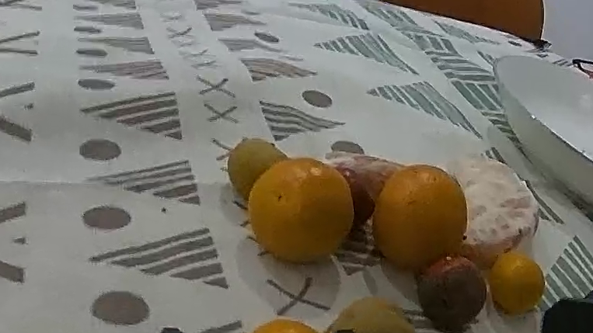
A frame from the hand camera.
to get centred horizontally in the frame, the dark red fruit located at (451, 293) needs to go left.
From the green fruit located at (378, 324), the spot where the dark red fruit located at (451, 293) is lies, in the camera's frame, 1.3 inches to the right, 0.2 inches up and 1.1 inches forward.
